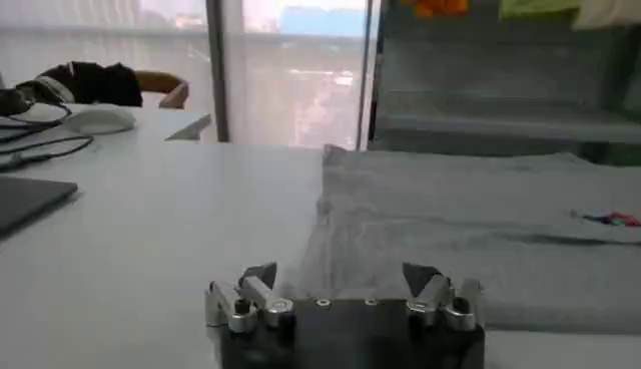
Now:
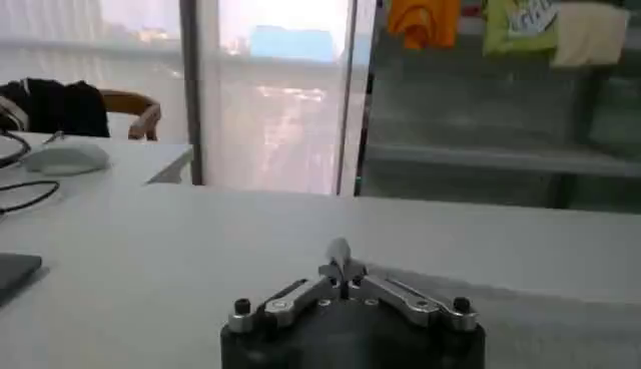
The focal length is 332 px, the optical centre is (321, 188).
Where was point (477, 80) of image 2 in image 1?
[499, 49]
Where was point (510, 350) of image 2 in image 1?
[448, 256]
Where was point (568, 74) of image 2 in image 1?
[602, 39]
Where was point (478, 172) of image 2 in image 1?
[499, 145]
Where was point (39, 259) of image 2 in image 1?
[75, 185]
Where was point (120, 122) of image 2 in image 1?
[151, 100]
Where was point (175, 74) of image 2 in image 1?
[205, 58]
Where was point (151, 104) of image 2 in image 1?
[179, 83]
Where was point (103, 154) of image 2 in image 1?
[132, 117]
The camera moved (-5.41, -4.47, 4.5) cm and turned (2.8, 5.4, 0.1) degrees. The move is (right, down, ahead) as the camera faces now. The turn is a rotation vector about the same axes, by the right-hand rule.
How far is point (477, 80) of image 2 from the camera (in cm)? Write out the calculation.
In image 1: (499, 49)
Lens distortion: small
Without the rotation = (499, 49) rotated by (-2.8, -5.4, -0.1) degrees = (458, 73)
Shift in x = 458 − 477 = -19 px
Pixels from centre = 458 − 321 = 137 px
Depth = (focal length × move right − pixels from centre × move ahead) / shift = (332 × (-5.41) − 137 × 4.5) / (-19) = (-1796.12 − 616.5) / (-19) = -2412.62 / (-19) = 127.0 cm
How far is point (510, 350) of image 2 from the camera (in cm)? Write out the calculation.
In image 1: (448, 256)
Lens distortion: small
Without the rotation = (448, 256) rotated by (-2.8, -5.4, -0.1) degrees = (415, 271)
Shift in x = 415 − 510 = -95 px
Pixels from centre = 415 − 321 = 94 px
Depth = (focal length × move right − pixels from centre × move ahead) / shift = (332 × (-5.41) − 94 × 4.5) / (-95) = (-1796.12 − 423) / (-95) = -2219.12 / (-95) = 23.4 cm
